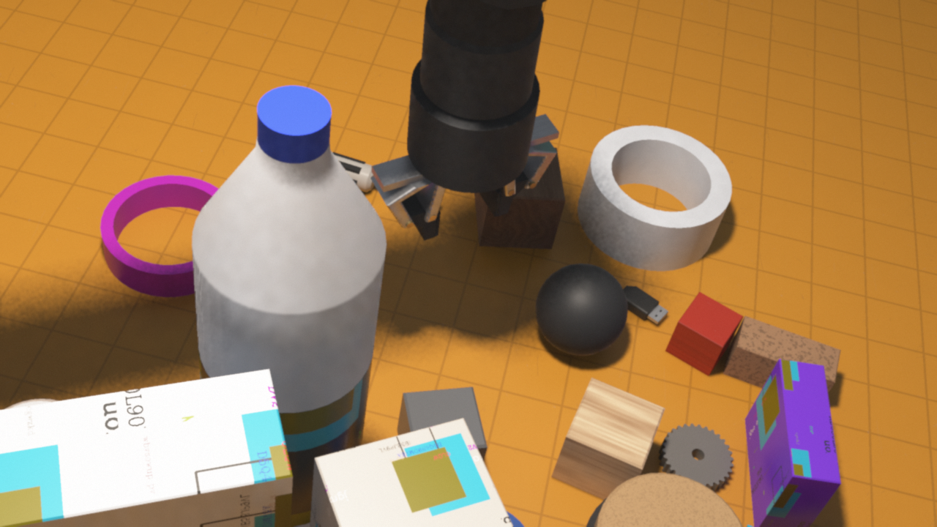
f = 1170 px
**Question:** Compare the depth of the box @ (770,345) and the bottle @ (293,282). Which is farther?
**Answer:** the box

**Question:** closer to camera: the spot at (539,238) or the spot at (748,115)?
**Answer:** the spot at (539,238)

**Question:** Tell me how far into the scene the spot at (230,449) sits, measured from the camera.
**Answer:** about 48.0 cm

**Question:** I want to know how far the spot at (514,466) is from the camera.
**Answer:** about 74.2 cm

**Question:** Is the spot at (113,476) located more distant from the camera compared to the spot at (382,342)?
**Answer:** no

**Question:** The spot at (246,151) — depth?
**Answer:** about 89.3 cm

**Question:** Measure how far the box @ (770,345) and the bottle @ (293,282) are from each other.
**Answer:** about 40.9 cm

